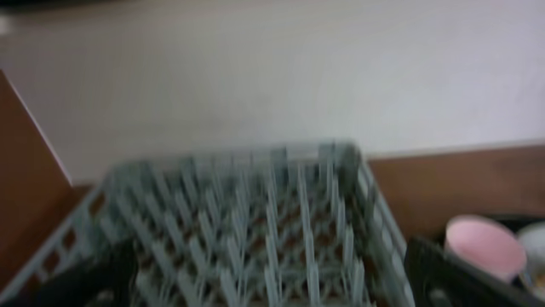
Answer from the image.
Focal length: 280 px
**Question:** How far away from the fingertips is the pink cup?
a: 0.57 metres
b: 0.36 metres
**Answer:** b

